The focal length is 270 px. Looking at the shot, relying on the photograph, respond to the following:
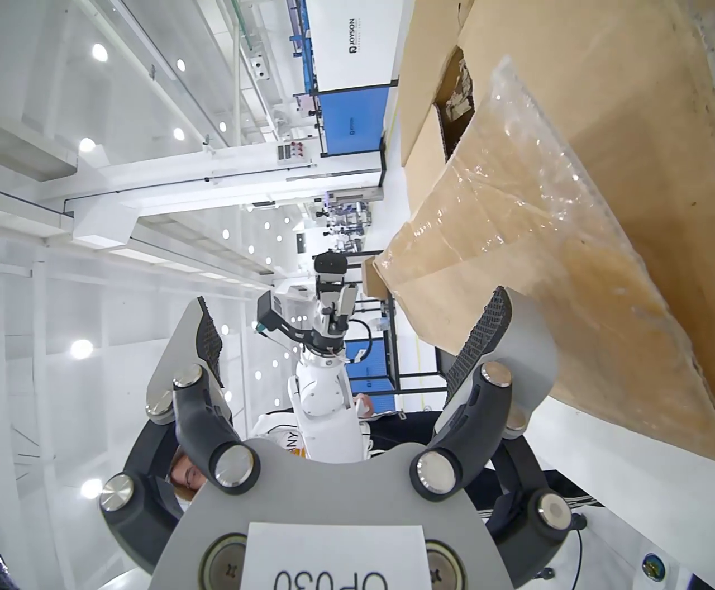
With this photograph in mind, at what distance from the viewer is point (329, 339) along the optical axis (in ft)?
1.397

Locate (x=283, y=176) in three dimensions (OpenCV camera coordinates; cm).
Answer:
(-82.4, -143.2, 350.5)

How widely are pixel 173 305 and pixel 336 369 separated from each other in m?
5.564

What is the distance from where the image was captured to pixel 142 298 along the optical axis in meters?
4.406

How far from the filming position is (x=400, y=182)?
333.5cm

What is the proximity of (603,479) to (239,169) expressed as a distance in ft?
13.125

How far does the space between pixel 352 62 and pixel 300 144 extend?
112.3cm

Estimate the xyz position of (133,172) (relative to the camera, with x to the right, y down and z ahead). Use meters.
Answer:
(-2.821, -1.496, 3.438)

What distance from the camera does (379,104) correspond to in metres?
3.404

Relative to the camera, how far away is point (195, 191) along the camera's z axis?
3.484 metres

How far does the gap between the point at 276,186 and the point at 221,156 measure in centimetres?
79.2

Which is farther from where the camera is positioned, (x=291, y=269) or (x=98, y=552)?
(x=291, y=269)

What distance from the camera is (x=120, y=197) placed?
3.468 metres

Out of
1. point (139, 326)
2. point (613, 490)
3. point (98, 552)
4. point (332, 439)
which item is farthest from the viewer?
point (139, 326)

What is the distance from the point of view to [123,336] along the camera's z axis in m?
4.037

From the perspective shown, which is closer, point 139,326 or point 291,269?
point 139,326

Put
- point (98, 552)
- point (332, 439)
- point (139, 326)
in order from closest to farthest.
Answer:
point (332, 439), point (98, 552), point (139, 326)

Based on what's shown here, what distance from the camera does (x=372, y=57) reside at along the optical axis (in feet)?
9.150

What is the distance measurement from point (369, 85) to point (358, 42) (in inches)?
21.26

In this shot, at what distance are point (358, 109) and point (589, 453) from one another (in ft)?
13.253

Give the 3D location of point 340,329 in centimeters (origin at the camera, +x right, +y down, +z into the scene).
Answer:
(-0.9, 6.7, 40.5)

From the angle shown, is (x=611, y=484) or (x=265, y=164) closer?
(x=611, y=484)

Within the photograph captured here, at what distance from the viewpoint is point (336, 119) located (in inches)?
141.27
